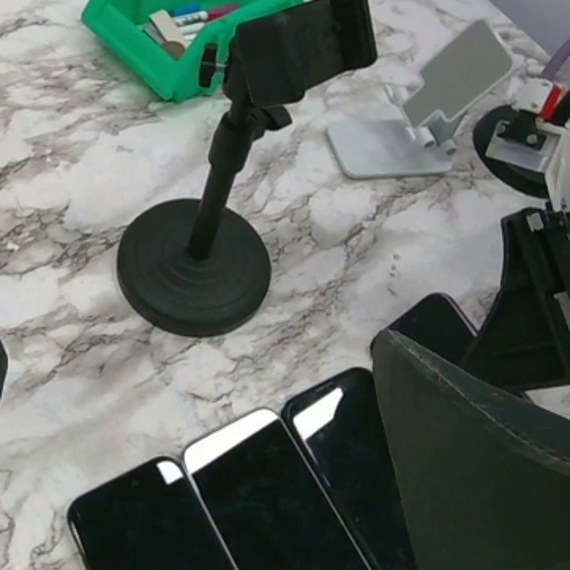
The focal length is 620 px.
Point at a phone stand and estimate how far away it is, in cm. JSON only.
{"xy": [469, 79], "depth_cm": 49.2}
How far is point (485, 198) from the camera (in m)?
0.561
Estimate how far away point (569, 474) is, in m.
0.068
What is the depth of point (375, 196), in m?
0.534
